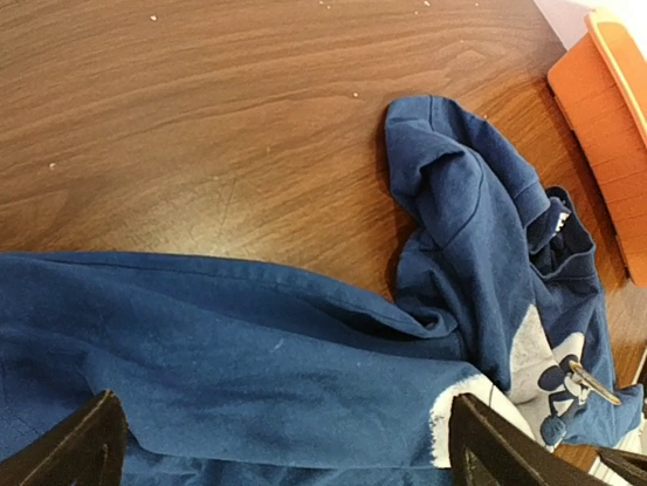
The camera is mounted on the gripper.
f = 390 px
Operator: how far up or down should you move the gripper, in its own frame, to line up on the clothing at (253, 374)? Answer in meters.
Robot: Down 0.058 m.
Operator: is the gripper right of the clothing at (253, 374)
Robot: Yep.
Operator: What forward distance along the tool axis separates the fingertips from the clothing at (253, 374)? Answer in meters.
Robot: 0.071 m.
